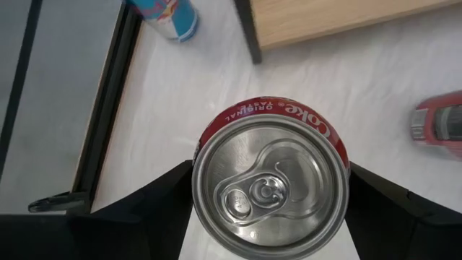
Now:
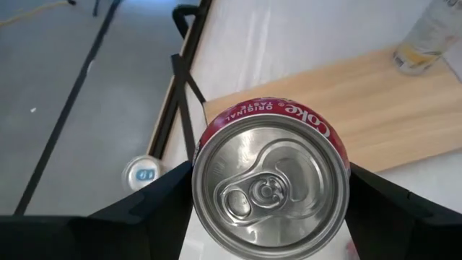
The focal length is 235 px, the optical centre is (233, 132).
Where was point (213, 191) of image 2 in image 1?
moved
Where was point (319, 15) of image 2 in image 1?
out of view
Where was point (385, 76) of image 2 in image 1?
out of view
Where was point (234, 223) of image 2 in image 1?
moved
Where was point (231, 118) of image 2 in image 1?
moved
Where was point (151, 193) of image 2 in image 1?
on the gripper
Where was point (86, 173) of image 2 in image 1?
[78, 63]
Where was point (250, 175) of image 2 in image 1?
moved
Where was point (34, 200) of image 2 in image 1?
[27, 89]
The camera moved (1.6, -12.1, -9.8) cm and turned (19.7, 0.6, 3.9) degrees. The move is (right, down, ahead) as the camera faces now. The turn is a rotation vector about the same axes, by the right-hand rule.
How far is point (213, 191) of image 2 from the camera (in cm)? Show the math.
Same point in image 1: it moved, so can't triangulate
Depth ≈ 7.9 cm
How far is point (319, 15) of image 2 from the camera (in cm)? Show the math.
Same point in image 1: out of view, so can't triangulate
Depth ≈ 49.4 cm
